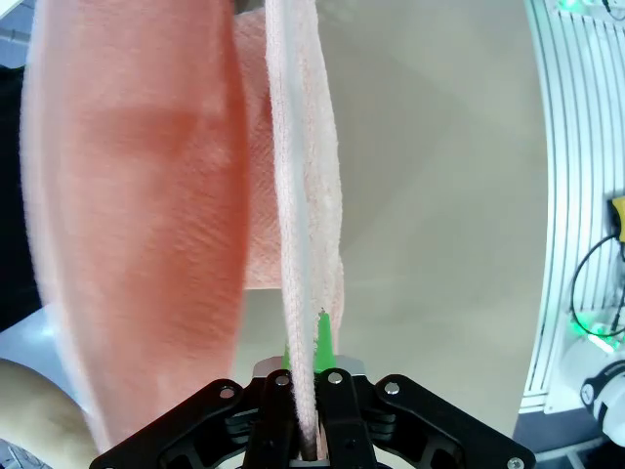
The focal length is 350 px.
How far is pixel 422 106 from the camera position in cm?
42.2

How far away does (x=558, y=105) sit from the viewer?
0.503 m

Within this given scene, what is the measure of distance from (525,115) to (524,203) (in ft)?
0.393

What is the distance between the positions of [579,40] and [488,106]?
0.358 meters

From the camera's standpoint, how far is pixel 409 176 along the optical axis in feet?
1.449

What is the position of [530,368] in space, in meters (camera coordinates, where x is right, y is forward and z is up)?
(0.446, 0.595, -0.262)

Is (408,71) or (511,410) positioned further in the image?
(511,410)

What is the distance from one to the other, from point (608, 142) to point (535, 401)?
21.86 inches

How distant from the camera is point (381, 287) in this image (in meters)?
0.475

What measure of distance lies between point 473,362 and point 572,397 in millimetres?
386

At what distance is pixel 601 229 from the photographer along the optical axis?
52.5 cm

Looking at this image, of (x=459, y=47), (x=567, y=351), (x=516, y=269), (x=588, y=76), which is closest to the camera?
(x=459, y=47)

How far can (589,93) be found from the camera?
48.3 cm

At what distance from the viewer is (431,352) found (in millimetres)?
478

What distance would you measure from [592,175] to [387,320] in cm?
48.5

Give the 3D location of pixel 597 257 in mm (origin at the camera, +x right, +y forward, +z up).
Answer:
(557, 534, -34)

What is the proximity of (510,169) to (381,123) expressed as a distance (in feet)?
0.602

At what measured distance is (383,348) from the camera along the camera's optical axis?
0.489 meters

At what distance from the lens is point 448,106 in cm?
41.6

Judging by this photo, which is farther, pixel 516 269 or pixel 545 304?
pixel 545 304

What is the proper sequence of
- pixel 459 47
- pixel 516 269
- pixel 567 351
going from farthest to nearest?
pixel 567 351
pixel 516 269
pixel 459 47

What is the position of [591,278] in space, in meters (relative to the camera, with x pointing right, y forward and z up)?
(0.550, 0.543, -0.076)
